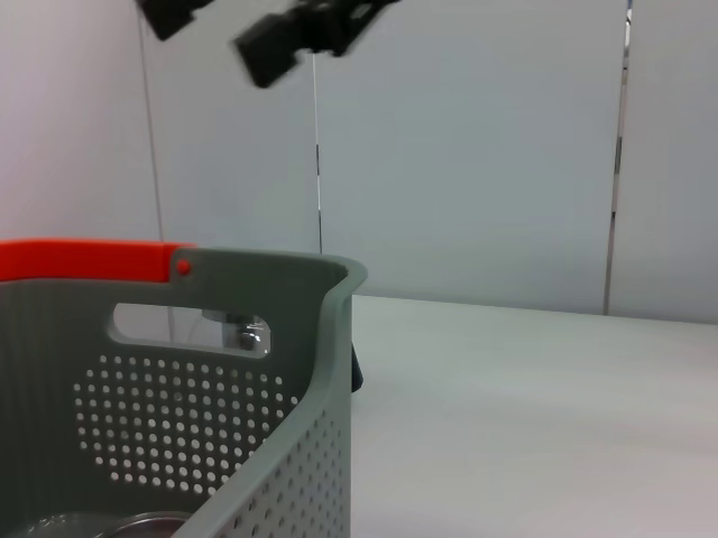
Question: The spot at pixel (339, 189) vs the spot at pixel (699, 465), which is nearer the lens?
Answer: spot at pixel (699, 465)

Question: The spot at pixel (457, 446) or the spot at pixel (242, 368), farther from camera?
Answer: spot at pixel (457, 446)

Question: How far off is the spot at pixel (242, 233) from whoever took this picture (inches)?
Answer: 40.2

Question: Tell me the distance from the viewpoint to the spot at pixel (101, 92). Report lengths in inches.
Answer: 20.7

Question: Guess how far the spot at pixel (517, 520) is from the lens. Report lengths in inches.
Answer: 17.7

